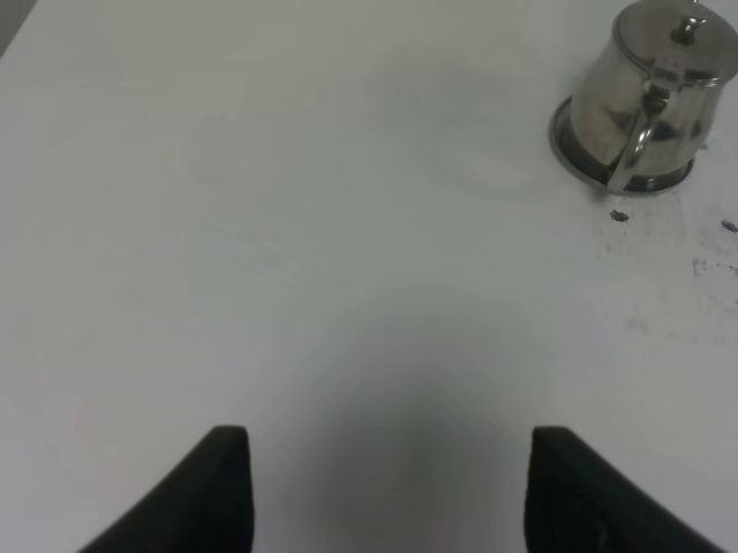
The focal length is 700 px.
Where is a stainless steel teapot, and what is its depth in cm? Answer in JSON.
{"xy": [631, 131], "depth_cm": 41.4}
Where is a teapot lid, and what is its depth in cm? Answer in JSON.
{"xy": [652, 29], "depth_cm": 38.5}
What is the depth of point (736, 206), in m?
0.435
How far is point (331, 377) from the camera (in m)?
0.367
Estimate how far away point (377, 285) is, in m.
0.396
